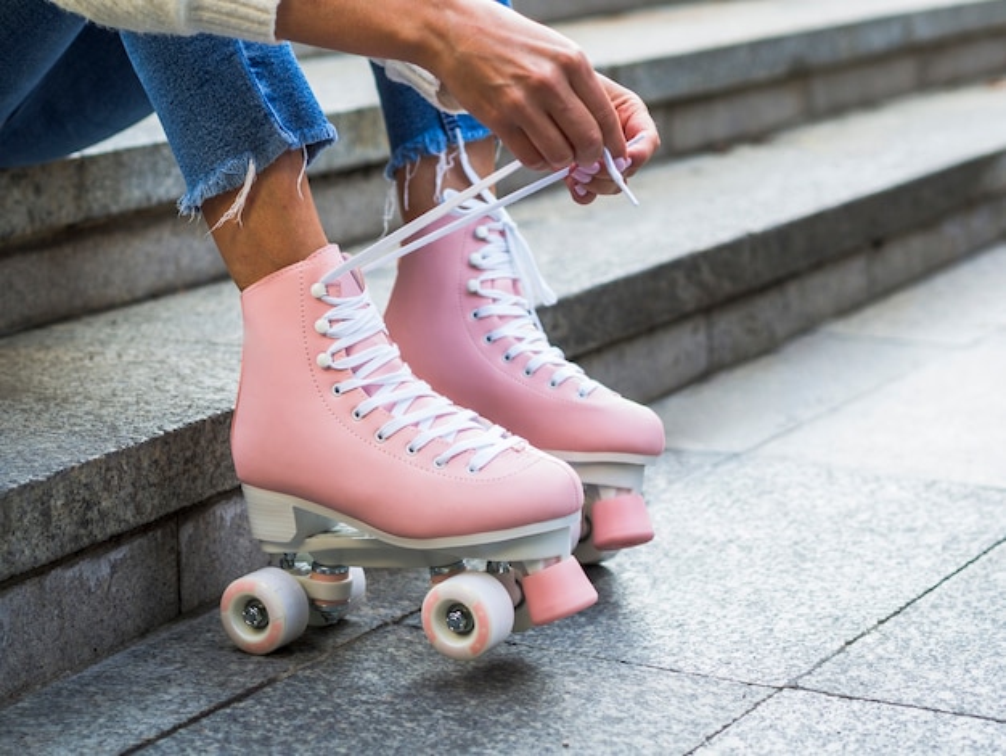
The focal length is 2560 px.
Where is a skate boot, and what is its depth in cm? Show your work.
Position in the image: (384, 481)
Endpoints: (243, 295), (526, 623)
Size in pixels = √((526 - 243)² + (623 - 295)²) = 433 px
True size ≈ 32.0 cm
Distance from the camera = focal length × true size / size in pixels = 2560 × 32.0 / 433 = 189.2 cm
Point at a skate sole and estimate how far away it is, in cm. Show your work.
Position in the image: (396, 549)
Endpoints: (251, 523), (569, 549)
Size in pixels = √((569 - 251)² + (549 - 523)²) = 319 px
True size ≈ 24.0 cm
Distance from the camera = focal length × true size / size in pixels = 2560 × 24.0 / 319 = 192.6 cm
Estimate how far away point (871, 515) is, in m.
2.271
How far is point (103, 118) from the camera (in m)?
2.174
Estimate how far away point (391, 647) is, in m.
1.970
